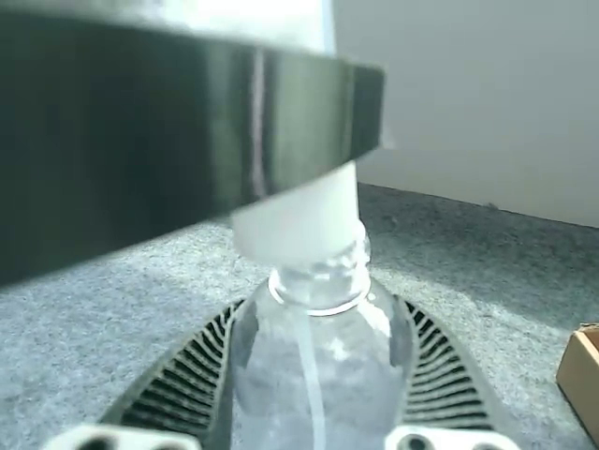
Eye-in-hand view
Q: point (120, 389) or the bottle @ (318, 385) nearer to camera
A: The nearer one is the bottle @ (318, 385).
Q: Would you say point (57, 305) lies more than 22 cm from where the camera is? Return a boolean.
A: True
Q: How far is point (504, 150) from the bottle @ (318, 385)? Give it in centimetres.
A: That's roughly 39.2 cm.
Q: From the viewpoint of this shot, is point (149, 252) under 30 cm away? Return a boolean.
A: False
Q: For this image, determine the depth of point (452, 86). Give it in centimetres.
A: About 41.0 cm from the camera.
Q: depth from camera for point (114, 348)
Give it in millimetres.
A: 279 mm, roughly.
